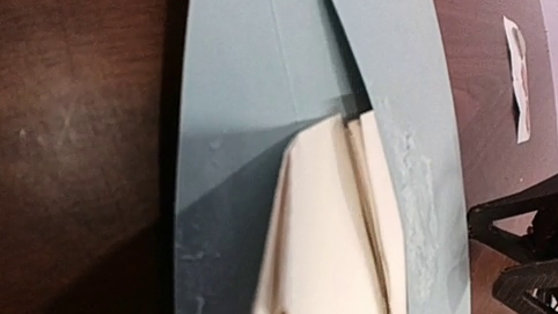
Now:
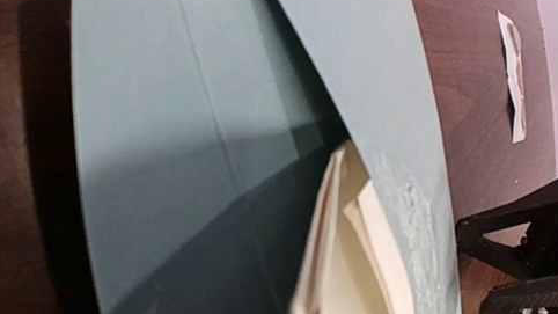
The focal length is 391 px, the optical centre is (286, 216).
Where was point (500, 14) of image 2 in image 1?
[506, 19]
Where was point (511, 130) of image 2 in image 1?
[516, 131]
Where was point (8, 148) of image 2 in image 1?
[88, 136]
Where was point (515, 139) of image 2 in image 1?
[520, 139]
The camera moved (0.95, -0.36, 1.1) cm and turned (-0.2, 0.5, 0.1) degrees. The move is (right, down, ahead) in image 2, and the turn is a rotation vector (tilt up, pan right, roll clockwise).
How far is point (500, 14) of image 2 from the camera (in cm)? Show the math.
In image 1: (506, 19)
Lens distortion: too large to triangulate
Depth ≈ 26.9 cm
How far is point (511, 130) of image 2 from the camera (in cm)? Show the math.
In image 1: (516, 131)
Lens distortion: too large to triangulate
Depth ≈ 28.3 cm
